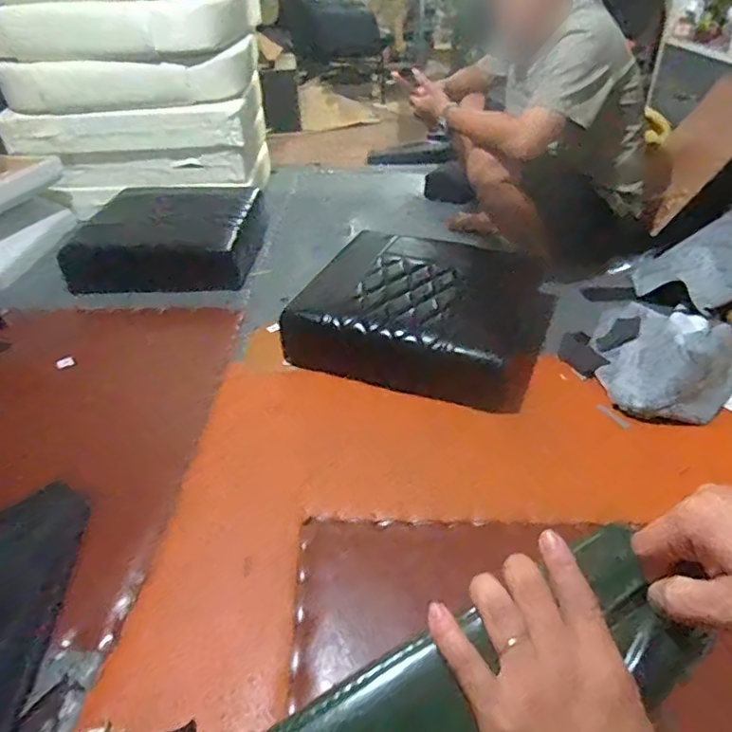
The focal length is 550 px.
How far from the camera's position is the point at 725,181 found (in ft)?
5.08

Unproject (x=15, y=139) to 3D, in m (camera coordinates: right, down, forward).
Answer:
(-1.208, -0.780, 1.897)

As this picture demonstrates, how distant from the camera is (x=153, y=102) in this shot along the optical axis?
1831 millimetres

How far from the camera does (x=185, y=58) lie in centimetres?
172.8

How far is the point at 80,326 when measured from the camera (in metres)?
1.41

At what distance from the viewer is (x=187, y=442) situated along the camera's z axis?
1.14m

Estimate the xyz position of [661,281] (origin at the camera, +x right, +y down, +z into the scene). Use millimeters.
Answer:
(746, -214, 1389)

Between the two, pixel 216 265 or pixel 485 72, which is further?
pixel 216 265

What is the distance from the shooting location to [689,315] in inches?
53.46

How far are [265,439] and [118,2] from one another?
1.50 m

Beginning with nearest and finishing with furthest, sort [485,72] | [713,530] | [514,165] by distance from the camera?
[713,530]
[514,165]
[485,72]

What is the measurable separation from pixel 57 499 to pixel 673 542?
3.277ft

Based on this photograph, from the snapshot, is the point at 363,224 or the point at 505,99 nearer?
the point at 505,99

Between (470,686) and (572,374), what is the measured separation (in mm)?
987

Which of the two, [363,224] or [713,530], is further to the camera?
[363,224]

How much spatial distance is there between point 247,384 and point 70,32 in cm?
139.3

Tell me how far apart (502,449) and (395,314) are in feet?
1.19

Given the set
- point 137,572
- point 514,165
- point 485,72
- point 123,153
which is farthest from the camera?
point 123,153

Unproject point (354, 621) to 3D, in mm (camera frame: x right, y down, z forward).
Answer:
(-18, 379, 816)

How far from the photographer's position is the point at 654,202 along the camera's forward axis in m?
1.48

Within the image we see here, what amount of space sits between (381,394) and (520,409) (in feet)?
0.98

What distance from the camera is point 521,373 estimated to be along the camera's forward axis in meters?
1.20

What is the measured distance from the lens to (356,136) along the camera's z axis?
2.75m
